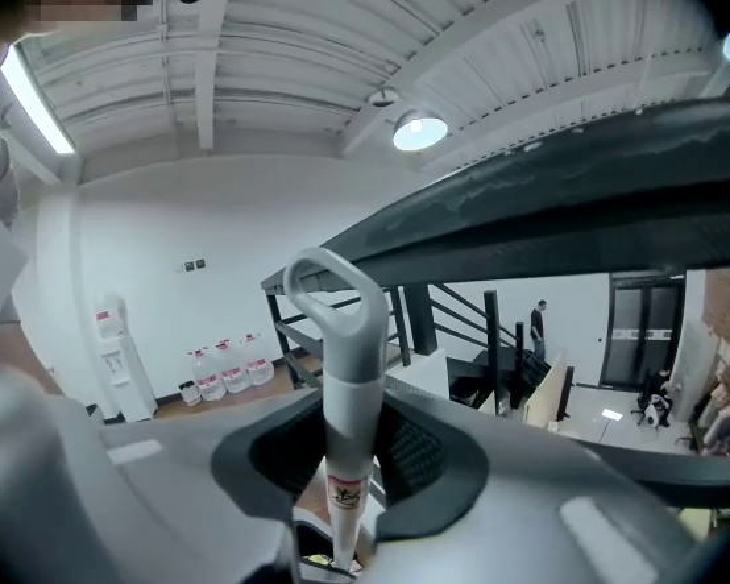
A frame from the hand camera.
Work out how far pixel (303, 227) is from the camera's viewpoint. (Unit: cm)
~243.9 cm
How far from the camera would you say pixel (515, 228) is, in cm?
~9.6 cm
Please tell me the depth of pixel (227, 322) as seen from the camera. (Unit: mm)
~1945 mm
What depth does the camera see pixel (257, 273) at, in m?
~2.138 m
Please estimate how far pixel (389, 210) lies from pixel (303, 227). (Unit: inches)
~99.8 in
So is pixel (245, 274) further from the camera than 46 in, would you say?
Yes
